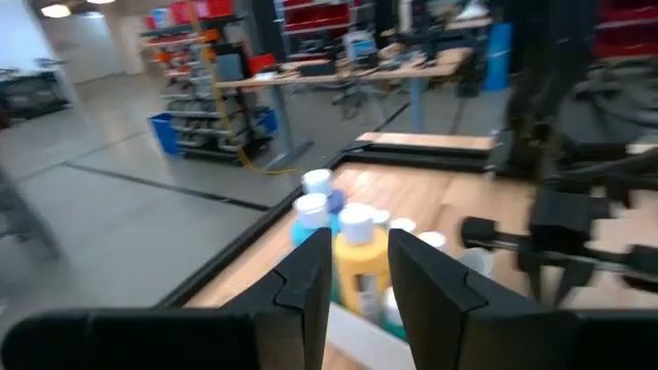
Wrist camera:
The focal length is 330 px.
Operator: how far the spot at pixel <99, 35> from the spot at pixel <399, 131>
(Unit: m) No need to be exact.
Robot: 4.9 meters.
Operator: Depth reading at the spot at pixel <226, 160>, in m? No need to be exact.
Robot: 3.2 meters.
Operator: How far back from the lens is the spot at pixel <107, 169>, in m? No need to be exact.
Robot: 3.5 meters.
Operator: Say how far the spot at pixel <517, 235> is from the spot at pixel <107, 169>. (Unit: m) No need to be exact.
Robot: 4.1 meters.
Operator: Please report the distance between the lens and the spot at pixel <90, 143>. (Unit: m) No need to be exact.
Robot: 4.5 meters.
Operator: Where along the depth axis is the spot at pixel <399, 131>, counting from the camera, in m? No need to be exact.
Robot: 3.2 meters.
Operator: I'd like the distance from the camera to the spot at pixel <350, 234>. (Unit: m) No need to be exact.
Robot: 0.3 meters.
Operator: Please tell me whether the spot at pixel <517, 235> or the spot at pixel <99, 35> is farther from the camera.
Robot: The spot at pixel <99, 35>.
